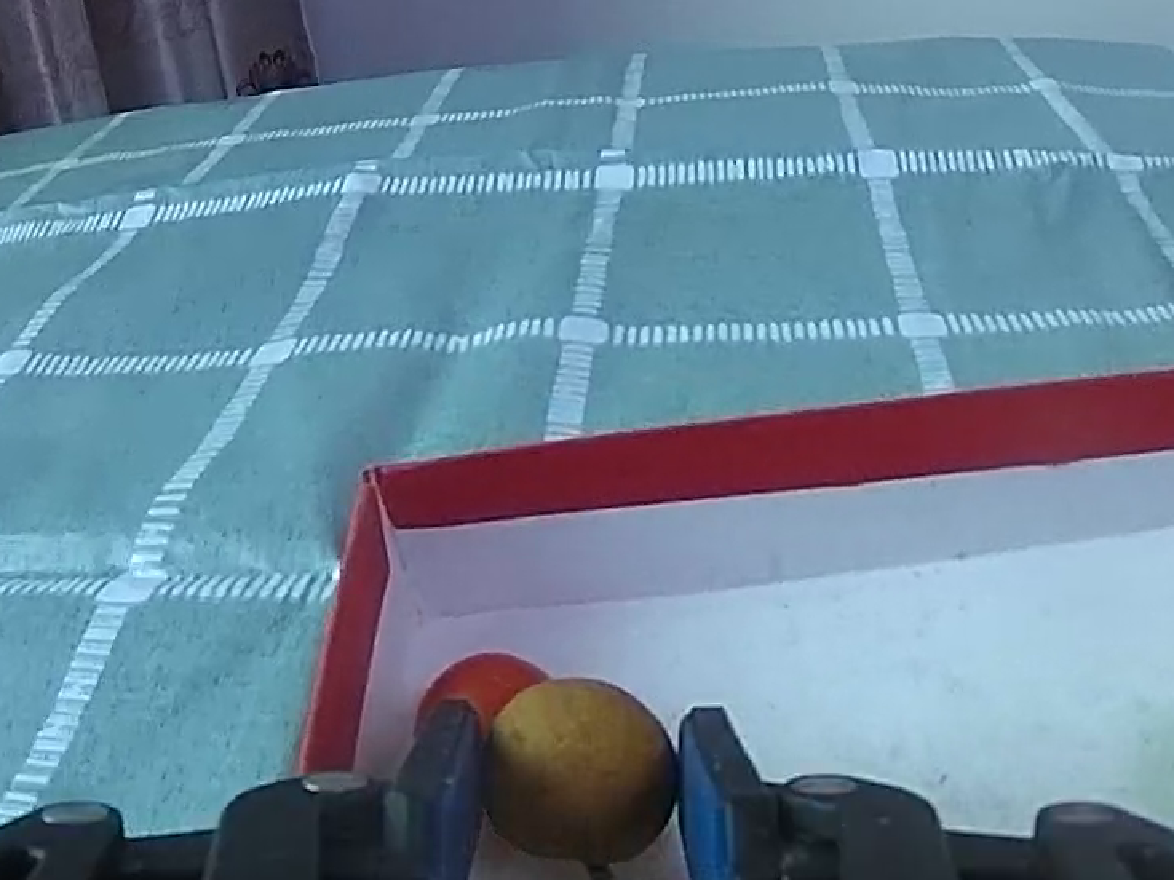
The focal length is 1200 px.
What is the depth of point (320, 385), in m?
0.322
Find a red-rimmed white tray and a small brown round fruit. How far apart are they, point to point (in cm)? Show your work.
Red-rimmed white tray: at (995, 602), depth ≈ 22.0 cm
Small brown round fruit: at (579, 761), depth ≈ 14.1 cm
Difference in the image plane ≈ 8.0 cm
Depth difference = 22.0 − 14.1 = 7.9 cm
Straight-line distance = √(difference in the image plane² + depth difference²) = √(8.0² + 7.9²) = 11.2 cm
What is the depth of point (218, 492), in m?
0.281
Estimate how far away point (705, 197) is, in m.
0.405
